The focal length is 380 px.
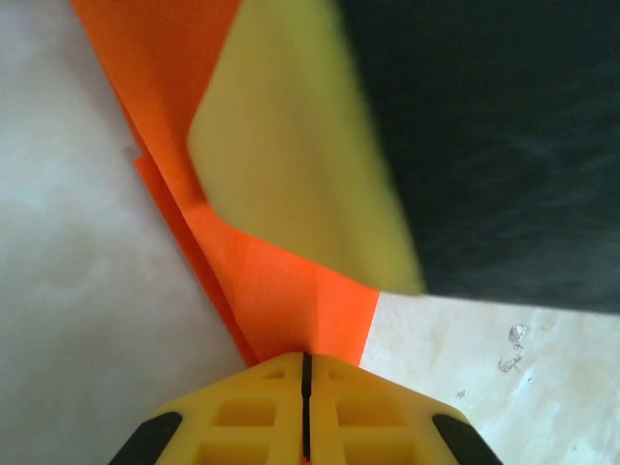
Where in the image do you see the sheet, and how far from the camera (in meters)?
[281, 291], 0.091 meters

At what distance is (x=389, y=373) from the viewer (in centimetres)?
10.8

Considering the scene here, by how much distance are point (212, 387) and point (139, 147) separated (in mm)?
51

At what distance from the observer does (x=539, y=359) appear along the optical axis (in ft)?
0.445

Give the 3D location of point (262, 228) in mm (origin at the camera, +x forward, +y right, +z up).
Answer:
(53, -6, 1)

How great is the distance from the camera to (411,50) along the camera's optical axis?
0.031 metres

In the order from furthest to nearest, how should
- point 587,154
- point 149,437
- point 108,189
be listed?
1. point 108,189
2. point 149,437
3. point 587,154

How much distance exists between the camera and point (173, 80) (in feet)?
0.248

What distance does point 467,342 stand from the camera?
120 mm

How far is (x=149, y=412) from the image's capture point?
0.266ft

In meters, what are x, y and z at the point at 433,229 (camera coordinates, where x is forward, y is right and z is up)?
(0.035, 0.012, 0.001)

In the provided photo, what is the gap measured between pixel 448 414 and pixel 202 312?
53 mm

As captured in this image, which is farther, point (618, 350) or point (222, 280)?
point (618, 350)

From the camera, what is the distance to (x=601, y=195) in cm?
3.0

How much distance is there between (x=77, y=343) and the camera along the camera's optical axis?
0.247 ft

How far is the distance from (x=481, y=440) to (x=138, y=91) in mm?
85

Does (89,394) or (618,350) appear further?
(618,350)
